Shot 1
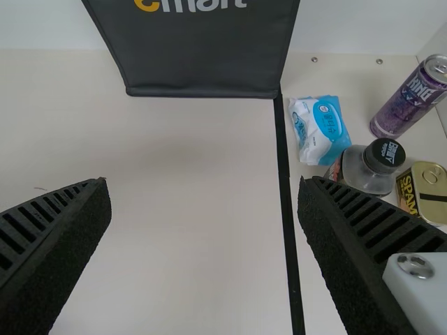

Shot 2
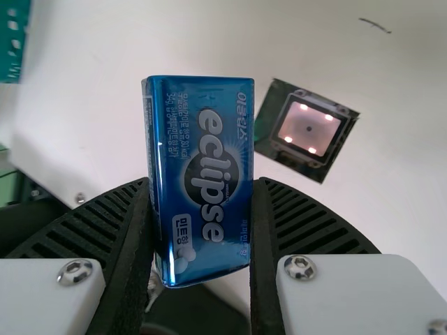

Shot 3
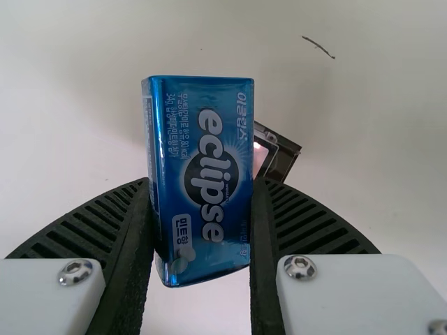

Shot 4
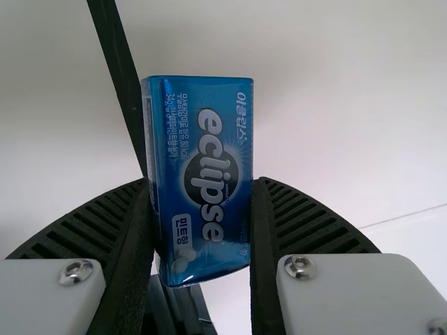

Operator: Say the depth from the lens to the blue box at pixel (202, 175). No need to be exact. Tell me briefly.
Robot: About 95 mm.
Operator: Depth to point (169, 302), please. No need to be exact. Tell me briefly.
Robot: Estimated at 225 mm.
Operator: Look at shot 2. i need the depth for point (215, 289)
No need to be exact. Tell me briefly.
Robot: Roughly 263 mm from the viewpoint.
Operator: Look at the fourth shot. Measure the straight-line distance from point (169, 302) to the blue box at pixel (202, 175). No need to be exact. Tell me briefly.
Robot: Approximately 174 mm.
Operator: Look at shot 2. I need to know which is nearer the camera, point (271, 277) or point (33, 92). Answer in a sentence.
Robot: I'd say point (271, 277).
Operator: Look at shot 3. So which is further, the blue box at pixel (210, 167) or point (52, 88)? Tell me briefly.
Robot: Probably point (52, 88).
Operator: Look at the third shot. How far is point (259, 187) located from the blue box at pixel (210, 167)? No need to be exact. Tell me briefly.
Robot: Estimated: 25 mm.
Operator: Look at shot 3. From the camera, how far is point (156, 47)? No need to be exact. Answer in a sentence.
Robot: It's 172 mm away.
